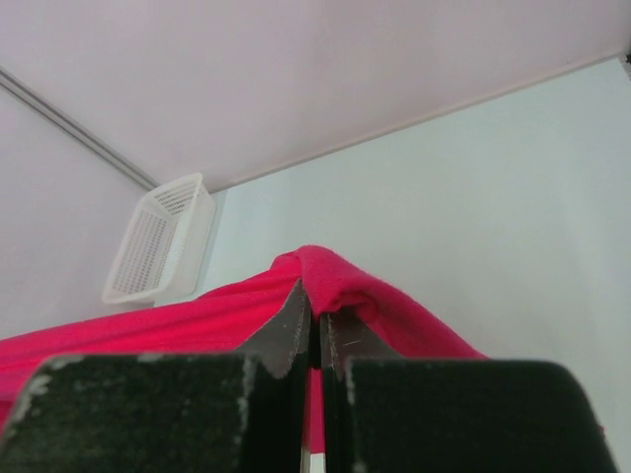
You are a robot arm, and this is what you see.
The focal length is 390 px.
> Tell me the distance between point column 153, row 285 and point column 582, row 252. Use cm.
100.5
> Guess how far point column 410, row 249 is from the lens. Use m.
0.702
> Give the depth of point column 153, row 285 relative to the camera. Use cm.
108.0
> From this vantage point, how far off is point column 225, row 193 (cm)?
110.0
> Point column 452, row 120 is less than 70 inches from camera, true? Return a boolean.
true
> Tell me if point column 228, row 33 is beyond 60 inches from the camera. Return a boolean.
false
